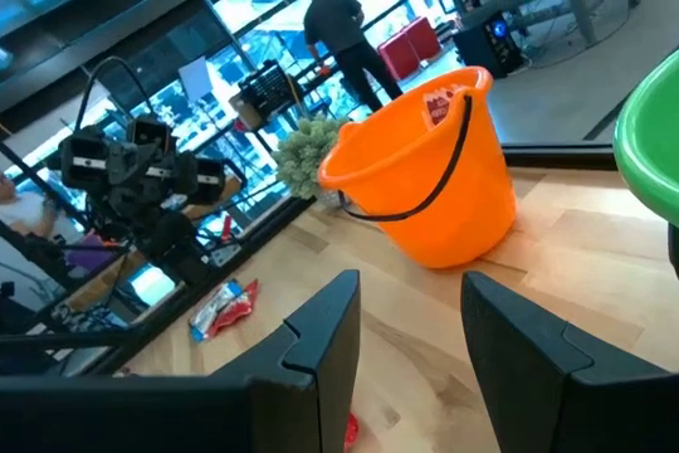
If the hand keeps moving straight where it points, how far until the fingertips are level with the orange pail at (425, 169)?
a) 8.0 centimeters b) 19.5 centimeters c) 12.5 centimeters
b
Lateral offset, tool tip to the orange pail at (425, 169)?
2.0 centimeters right
